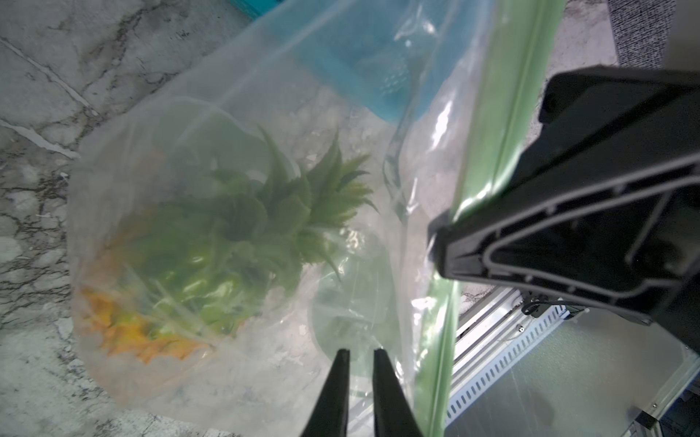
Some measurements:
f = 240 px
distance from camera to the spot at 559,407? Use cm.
47.7 cm
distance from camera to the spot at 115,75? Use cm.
22.2 cm
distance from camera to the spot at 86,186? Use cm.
22.7 cm
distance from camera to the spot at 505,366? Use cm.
41.5 cm
